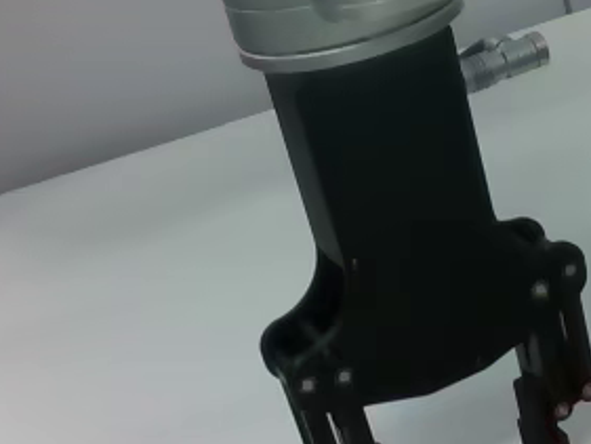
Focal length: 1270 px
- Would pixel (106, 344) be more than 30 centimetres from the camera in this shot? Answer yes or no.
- yes
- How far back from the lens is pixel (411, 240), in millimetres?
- It's 314 millimetres away.
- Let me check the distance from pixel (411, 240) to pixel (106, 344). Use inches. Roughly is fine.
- It comes to 10 inches.
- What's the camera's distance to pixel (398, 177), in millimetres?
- Somewhere near 305 millimetres.
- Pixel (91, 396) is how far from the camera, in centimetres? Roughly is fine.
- About 50 centimetres from the camera.
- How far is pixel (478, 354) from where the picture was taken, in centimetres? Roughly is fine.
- I'd say 33 centimetres.
